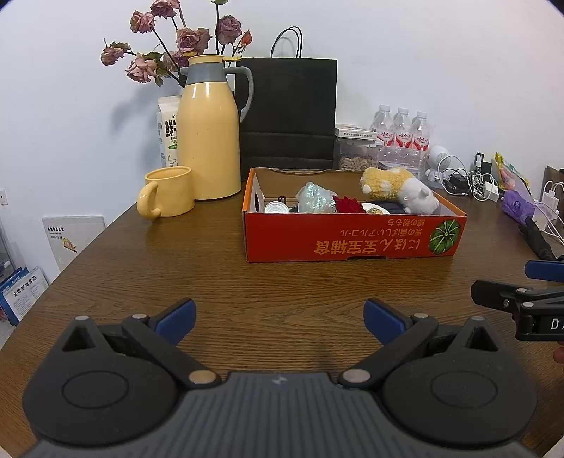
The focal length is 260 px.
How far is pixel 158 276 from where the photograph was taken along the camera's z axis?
30.8 centimetres

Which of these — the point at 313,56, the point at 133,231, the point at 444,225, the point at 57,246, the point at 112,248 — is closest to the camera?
the point at 444,225

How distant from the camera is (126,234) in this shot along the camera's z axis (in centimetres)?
40.3

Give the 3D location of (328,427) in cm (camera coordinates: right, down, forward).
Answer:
(1.0, 3.9, 4.2)

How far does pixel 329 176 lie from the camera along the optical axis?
0.515m

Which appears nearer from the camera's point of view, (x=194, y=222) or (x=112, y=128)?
(x=194, y=222)

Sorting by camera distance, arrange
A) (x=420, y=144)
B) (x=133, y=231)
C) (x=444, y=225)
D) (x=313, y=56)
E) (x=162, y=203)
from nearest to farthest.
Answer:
(x=444, y=225) < (x=133, y=231) < (x=162, y=203) < (x=313, y=56) < (x=420, y=144)

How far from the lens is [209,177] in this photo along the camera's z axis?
1.694ft

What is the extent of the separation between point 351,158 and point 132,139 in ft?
2.228

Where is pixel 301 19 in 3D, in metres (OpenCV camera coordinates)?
(0.059, -0.611, 0.557)

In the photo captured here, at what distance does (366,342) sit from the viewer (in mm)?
222

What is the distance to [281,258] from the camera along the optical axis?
0.334 meters

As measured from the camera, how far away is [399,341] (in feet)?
0.247

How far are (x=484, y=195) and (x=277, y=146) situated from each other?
0.681 metres

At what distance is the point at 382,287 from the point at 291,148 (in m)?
0.451

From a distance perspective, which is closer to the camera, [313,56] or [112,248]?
[112,248]

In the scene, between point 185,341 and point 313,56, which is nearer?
point 185,341

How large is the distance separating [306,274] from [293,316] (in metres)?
0.073

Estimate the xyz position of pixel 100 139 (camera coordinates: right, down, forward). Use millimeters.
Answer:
(-621, -330, 711)

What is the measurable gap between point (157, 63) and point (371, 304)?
70.2 centimetres

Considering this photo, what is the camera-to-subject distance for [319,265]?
334 millimetres

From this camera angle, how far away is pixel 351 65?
0.622 metres

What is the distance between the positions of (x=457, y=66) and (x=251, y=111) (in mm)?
696
